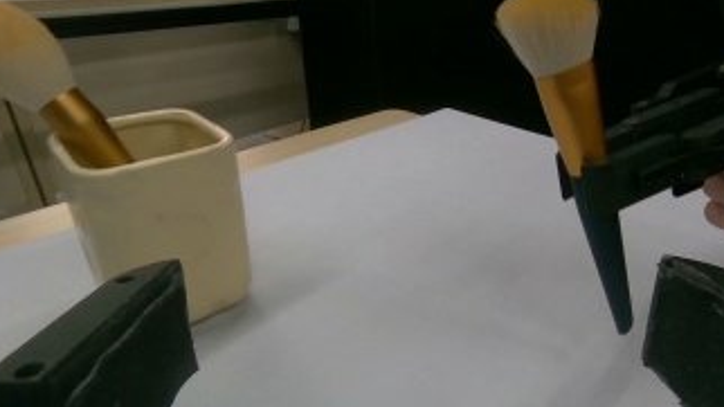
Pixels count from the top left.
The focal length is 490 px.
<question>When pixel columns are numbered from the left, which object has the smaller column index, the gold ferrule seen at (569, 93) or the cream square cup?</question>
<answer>The cream square cup.</answer>
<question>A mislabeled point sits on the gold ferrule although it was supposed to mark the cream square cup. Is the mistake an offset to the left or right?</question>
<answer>Right.</answer>
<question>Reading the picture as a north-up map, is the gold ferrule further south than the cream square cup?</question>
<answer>No.</answer>
